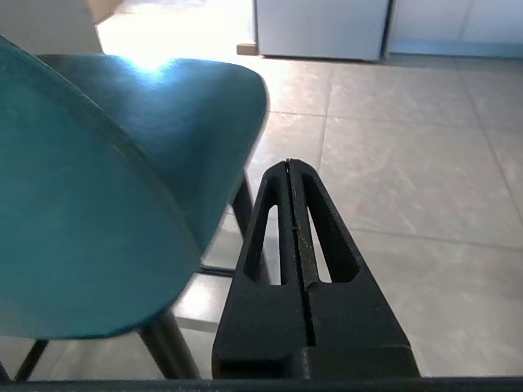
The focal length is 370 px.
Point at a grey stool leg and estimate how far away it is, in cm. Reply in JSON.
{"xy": [162, 336], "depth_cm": 38.4}
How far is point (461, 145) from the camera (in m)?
1.328
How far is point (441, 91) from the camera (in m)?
1.614
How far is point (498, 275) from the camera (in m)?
0.929
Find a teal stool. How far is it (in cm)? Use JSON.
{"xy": [67, 178], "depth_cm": 17.4}
